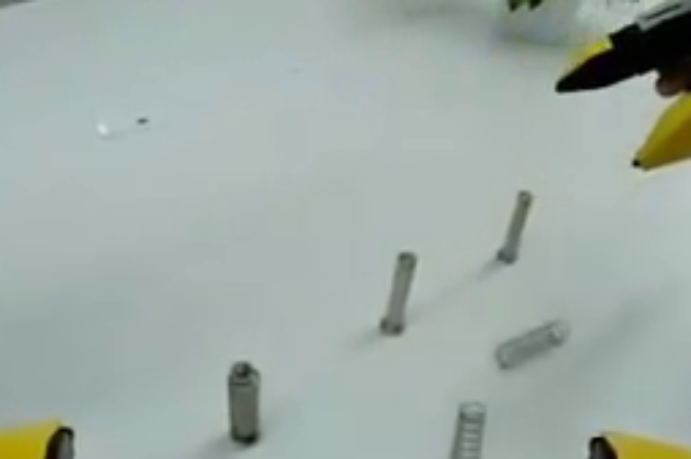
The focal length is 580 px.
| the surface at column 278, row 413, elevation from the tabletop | 0.0 centimeters |
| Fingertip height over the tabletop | 15.7 centimeters |
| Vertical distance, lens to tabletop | 26.8 centimeters |
